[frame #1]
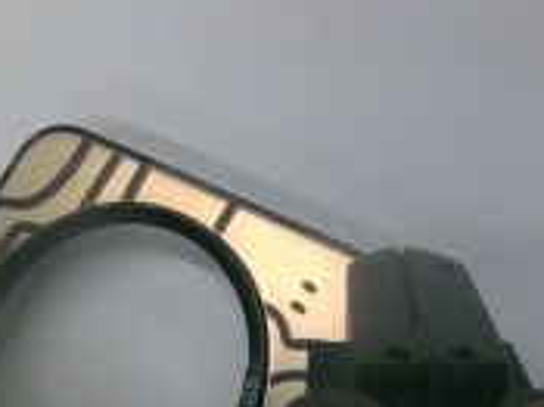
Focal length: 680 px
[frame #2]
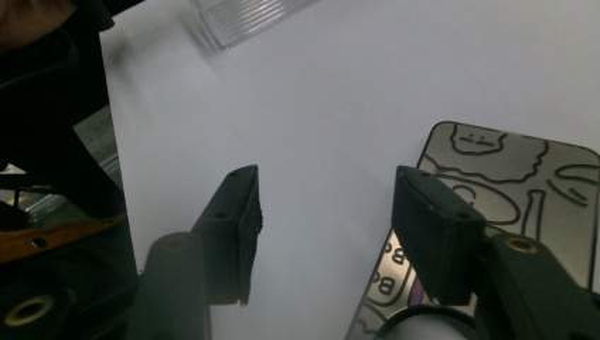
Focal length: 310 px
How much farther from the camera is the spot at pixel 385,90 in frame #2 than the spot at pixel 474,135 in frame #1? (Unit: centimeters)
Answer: 9.8cm
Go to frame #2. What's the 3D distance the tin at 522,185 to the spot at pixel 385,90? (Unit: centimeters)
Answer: 10.9cm
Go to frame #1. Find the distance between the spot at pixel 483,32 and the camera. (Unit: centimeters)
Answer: 13.1cm
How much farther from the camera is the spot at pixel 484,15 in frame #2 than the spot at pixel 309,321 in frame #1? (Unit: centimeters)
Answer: 13.8cm
